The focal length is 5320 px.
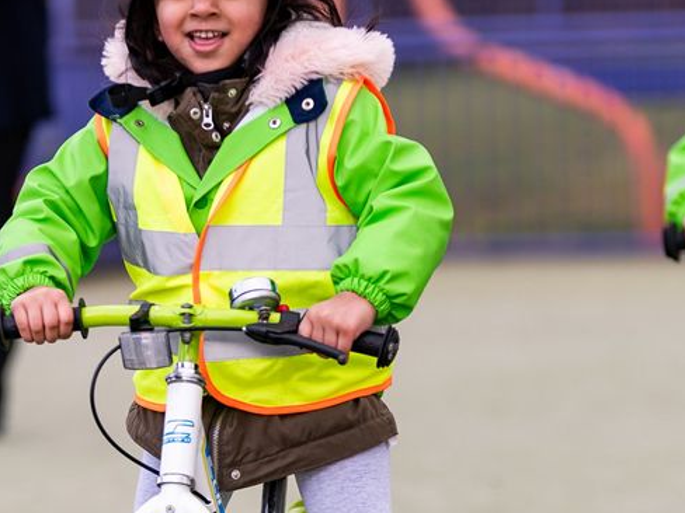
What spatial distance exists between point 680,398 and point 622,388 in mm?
767

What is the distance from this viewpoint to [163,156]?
30.5ft

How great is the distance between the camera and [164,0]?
9499 millimetres

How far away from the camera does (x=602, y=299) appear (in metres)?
28.9

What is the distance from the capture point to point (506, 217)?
117 feet

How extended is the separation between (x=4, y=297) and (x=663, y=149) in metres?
27.1

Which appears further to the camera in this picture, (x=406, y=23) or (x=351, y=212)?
(x=406, y=23)

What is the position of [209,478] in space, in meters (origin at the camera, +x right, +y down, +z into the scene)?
(-0.23, 0.38, 9.16)

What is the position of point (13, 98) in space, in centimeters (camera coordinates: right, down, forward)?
(-117, -56, 1892)

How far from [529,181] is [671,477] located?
19075 millimetres

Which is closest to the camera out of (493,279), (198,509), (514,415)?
(198,509)

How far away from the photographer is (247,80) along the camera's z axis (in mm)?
9420

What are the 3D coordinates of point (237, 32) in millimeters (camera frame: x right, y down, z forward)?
(-186, -398, 9476)

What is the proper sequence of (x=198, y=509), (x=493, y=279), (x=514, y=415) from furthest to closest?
(x=493, y=279), (x=514, y=415), (x=198, y=509)

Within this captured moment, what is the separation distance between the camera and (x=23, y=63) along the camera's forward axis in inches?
747

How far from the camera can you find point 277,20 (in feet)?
31.4

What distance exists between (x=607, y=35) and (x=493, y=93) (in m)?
0.88

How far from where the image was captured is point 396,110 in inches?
1490

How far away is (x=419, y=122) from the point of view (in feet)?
123

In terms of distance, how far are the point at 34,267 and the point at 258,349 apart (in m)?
0.42

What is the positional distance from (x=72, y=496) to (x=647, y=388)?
5.18 m

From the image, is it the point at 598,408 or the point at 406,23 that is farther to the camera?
the point at 406,23

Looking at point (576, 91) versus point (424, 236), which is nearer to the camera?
point (424, 236)
